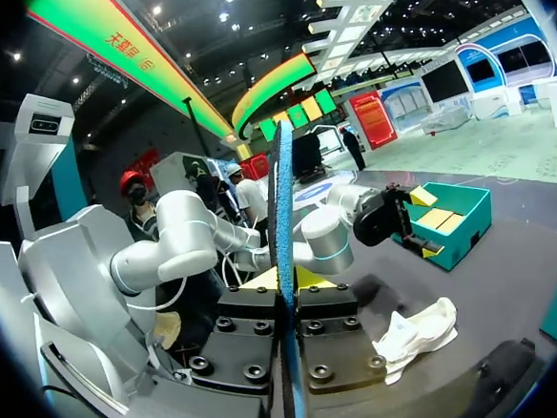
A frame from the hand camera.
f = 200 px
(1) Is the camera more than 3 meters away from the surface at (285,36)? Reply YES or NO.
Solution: YES.
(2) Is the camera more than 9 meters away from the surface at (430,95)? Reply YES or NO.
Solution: NO.
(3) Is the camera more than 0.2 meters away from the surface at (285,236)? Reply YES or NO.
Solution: NO.
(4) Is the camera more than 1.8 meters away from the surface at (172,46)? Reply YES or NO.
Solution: YES.
